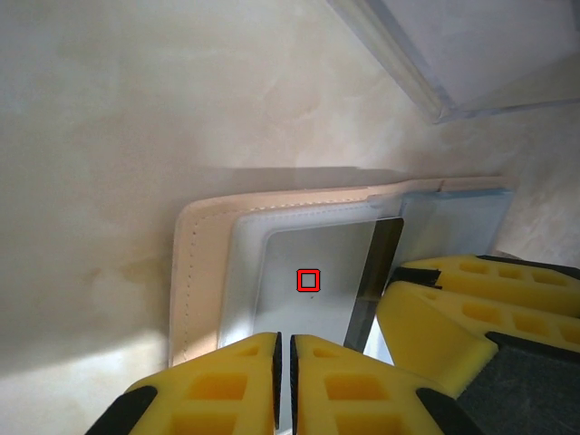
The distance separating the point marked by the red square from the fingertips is 2.3 centimeters.
